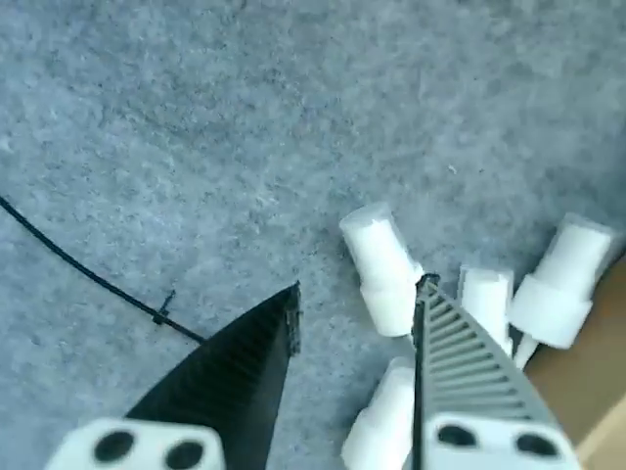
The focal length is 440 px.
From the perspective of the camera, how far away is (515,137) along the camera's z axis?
0.492 feet

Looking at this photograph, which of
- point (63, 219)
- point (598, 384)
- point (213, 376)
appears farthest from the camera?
point (63, 219)

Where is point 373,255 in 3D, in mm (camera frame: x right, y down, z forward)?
(20, 7, 142)

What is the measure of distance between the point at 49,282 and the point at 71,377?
3.9 centimetres

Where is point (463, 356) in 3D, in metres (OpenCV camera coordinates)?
(0.033, 0.027, 0.098)

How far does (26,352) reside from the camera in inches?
6.69

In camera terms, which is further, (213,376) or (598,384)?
(598,384)

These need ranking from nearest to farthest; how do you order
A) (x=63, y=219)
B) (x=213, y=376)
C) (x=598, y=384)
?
(x=213, y=376)
(x=598, y=384)
(x=63, y=219)

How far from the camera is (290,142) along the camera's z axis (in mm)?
151

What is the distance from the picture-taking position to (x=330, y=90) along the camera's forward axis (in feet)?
0.482

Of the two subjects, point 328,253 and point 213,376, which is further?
point 328,253

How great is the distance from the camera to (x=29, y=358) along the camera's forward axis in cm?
17.0

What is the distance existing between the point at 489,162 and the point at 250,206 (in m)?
0.084

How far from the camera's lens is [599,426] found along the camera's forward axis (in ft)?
0.420

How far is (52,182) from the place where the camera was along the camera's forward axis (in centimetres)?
15.5

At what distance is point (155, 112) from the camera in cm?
14.9

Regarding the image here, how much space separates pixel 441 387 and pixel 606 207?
0.109 meters

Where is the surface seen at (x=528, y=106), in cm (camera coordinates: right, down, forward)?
(7.2, -4.2, 14.7)

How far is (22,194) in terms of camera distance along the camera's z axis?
0.156 m

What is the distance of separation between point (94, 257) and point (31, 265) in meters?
0.024

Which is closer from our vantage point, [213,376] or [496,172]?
[213,376]

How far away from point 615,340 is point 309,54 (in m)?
0.134

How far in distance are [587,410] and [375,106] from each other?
0.116 m
